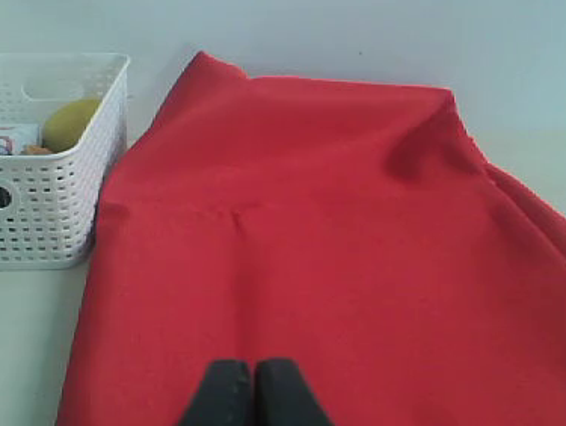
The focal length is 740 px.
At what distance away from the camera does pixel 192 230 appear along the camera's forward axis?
519mm

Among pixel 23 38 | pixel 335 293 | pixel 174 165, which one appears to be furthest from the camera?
pixel 23 38

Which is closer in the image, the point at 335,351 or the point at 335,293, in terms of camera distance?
the point at 335,351

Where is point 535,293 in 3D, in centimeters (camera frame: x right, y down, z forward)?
(14.7, 4.7, 44.7)

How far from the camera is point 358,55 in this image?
26.05 inches

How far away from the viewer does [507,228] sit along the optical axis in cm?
50.5

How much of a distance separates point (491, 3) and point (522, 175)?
0.149 m

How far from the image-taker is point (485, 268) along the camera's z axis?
478mm

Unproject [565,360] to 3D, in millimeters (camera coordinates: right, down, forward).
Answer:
(147, 77, 399)

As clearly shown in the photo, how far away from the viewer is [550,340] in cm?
41.3

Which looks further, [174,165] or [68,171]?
[174,165]

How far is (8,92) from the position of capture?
0.652m

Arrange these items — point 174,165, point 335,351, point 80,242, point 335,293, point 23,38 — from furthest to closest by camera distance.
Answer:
point 23,38
point 174,165
point 80,242
point 335,293
point 335,351

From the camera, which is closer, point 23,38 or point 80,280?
point 80,280

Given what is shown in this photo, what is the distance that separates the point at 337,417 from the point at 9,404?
17.3 cm

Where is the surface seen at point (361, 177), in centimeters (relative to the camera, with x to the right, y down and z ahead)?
(6.2, -2.8, 59.5)

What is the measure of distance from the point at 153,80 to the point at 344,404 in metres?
0.392

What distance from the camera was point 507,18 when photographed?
2.125 feet

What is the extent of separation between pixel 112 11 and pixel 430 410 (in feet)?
1.431

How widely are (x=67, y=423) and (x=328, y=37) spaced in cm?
42.0

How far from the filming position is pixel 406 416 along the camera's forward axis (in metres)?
0.373

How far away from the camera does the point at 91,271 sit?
466 millimetres

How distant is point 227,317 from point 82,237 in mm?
133
